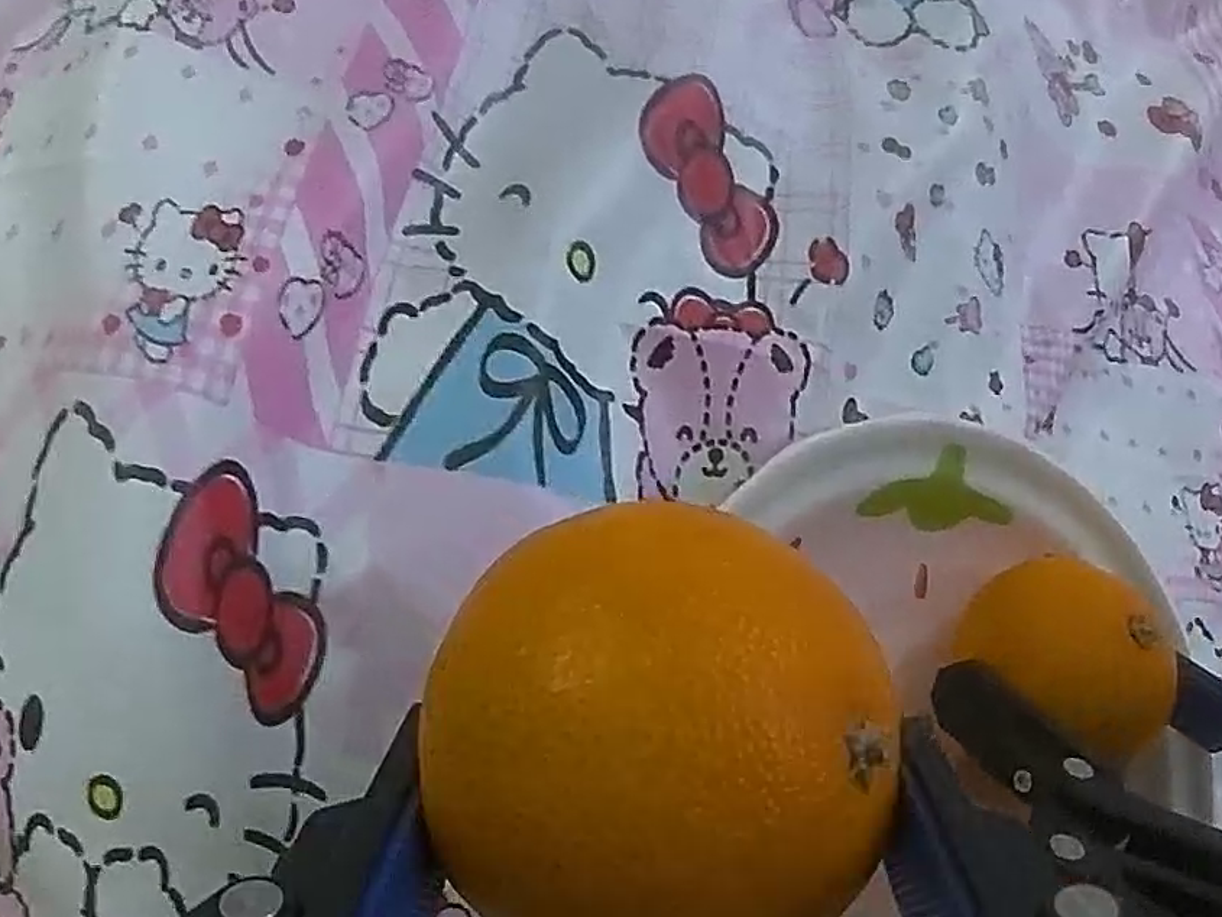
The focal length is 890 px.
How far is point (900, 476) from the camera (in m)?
0.221
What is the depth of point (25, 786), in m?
0.126
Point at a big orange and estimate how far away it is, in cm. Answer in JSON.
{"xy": [657, 723], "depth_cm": 9.0}
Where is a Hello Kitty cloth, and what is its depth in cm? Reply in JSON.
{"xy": [383, 83], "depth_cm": 19.5}
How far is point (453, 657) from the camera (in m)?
0.099
